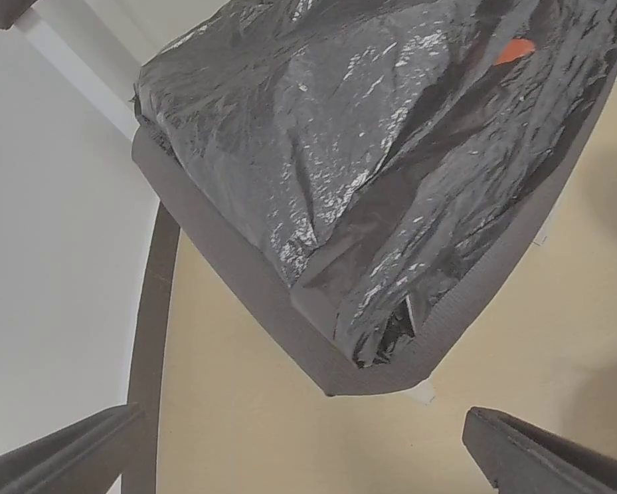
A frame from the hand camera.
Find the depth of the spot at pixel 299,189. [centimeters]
15.5 centimeters or so.
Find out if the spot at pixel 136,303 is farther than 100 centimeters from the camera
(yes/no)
No.
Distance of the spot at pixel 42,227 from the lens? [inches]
Estimated at 22.1 inches.
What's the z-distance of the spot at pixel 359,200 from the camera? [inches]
It's roughly 5.8 inches from the lens.
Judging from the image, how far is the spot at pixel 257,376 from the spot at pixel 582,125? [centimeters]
That's roughly 64.2 centimeters.
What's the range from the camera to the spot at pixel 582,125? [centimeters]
It's 15.3 centimeters away.
